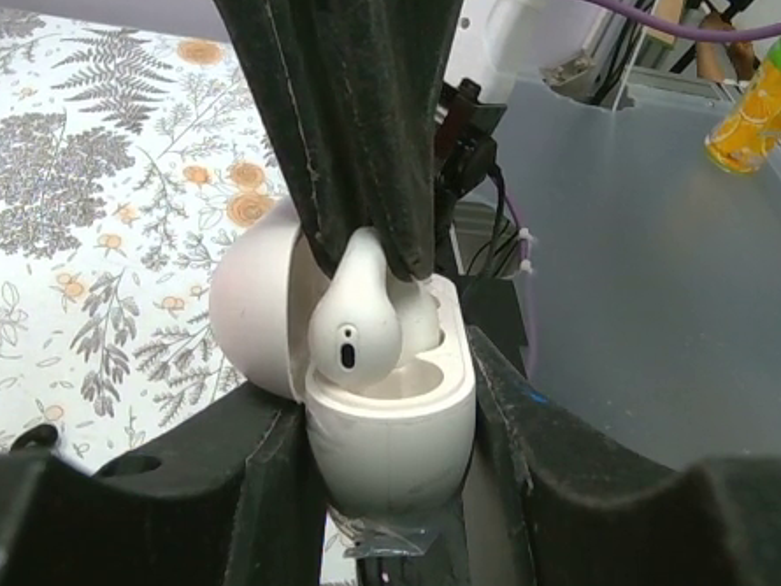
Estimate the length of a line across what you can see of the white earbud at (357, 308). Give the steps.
True size ≈ 1.1 cm
Opposite edges: (311, 319), (389, 301)
Size in pixels = √((389 − 311)² + (319 − 301)²) = 80 px
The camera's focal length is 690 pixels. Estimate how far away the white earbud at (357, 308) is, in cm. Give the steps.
Depth = focal length × true size ÷ size in pixels = 690 × 1.1 ÷ 80 = 9.5 cm
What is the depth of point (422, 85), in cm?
11.3
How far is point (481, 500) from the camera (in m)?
0.087
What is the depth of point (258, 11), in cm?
8.6
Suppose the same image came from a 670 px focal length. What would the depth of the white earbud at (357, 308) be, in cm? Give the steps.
Depth = focal length × true size ÷ size in pixels = 670 × 1.1 ÷ 80 = 9.2 cm
